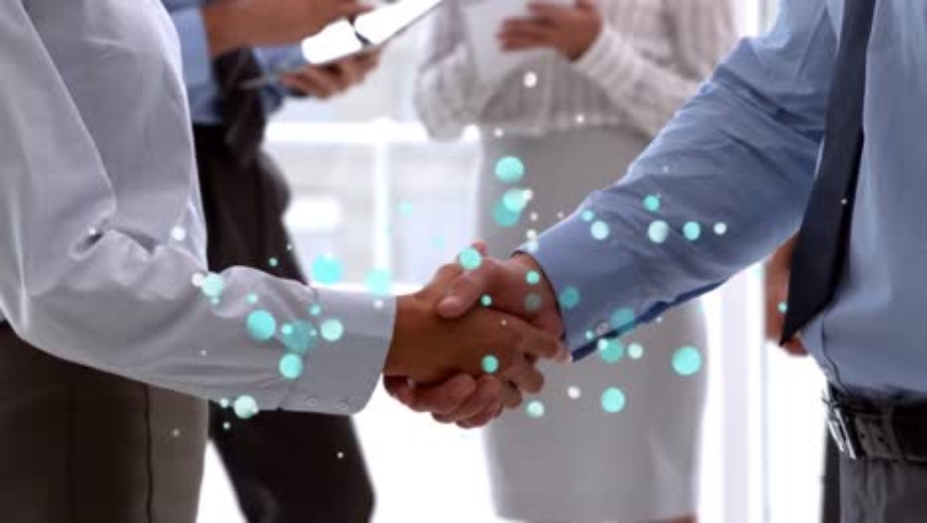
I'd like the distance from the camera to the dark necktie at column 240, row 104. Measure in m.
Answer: 2.60 m
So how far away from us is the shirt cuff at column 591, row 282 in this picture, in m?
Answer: 2.00 m
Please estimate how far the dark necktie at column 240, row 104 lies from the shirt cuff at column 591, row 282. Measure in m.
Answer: 0.70 m
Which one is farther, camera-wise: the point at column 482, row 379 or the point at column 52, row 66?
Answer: the point at column 482, row 379
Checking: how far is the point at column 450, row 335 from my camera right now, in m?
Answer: 1.94 m
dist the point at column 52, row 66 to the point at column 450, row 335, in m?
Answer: 0.40 m
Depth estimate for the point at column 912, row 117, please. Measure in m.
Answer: 1.74 m
